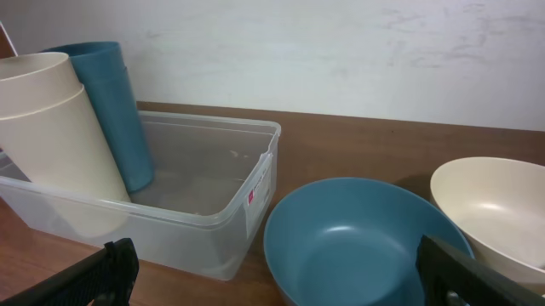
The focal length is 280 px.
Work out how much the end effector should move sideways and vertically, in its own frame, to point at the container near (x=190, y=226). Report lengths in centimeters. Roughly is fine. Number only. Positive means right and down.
[-7, 8]

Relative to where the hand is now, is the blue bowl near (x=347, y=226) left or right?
right

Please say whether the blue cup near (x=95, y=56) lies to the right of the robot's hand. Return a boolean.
false

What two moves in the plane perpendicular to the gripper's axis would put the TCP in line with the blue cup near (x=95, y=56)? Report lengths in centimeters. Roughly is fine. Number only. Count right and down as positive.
[-20, -4]

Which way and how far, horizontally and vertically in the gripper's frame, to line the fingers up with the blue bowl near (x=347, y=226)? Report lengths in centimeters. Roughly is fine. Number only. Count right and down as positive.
[9, 13]

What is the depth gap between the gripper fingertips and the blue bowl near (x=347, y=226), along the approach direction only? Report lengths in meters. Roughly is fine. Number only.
0.18

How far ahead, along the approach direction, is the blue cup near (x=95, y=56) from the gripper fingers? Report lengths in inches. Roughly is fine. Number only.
10

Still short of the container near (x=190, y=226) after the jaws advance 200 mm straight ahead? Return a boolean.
false

